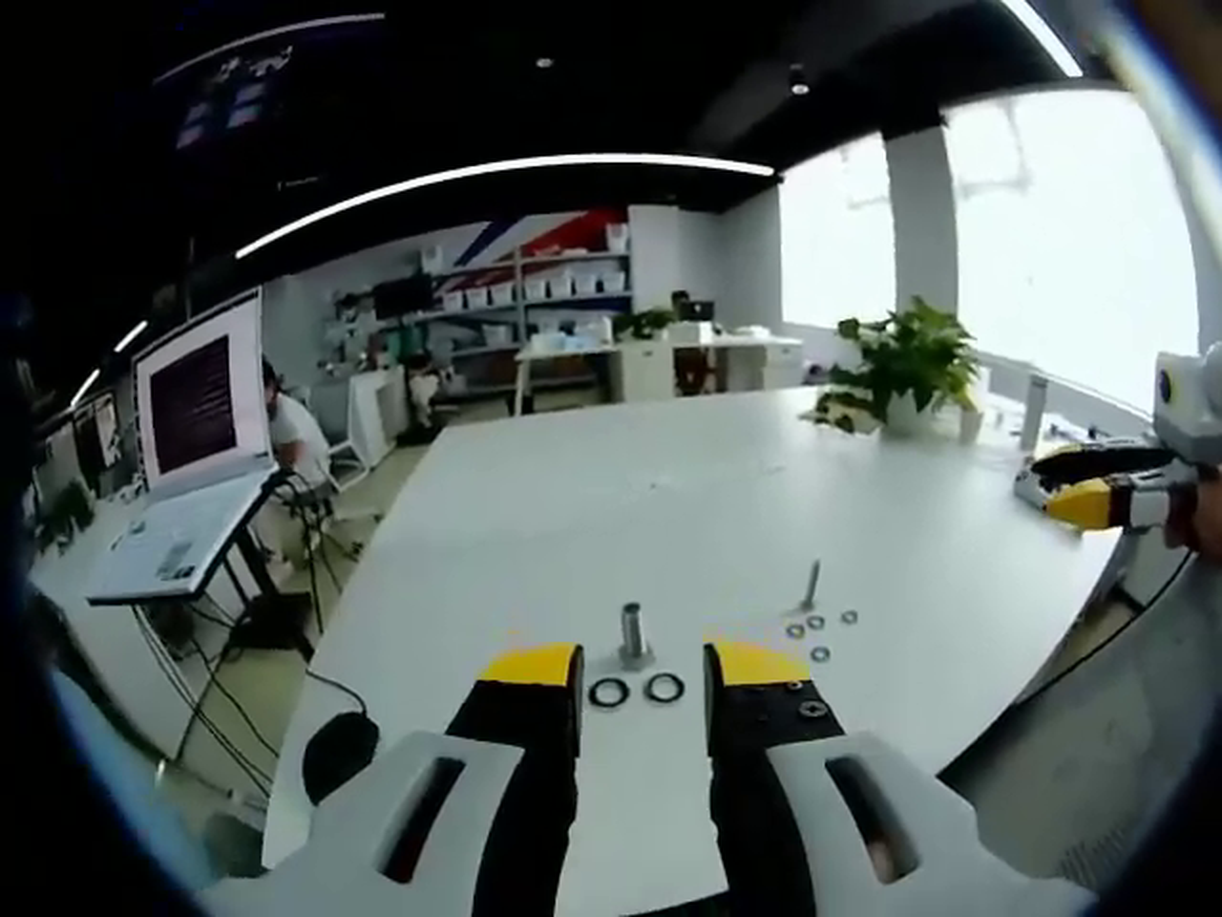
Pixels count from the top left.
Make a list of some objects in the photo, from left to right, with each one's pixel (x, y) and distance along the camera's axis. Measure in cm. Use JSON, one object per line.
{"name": "white storage bin", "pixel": [501, 295], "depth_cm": 460.6}
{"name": "white storage bin", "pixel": [560, 285], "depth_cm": 472.4}
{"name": "white storage bin", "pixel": [613, 281], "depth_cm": 487.9}
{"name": "white storage bin", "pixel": [615, 234], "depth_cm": 465.9}
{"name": "green potted plant", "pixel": [917, 360], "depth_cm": 75.0}

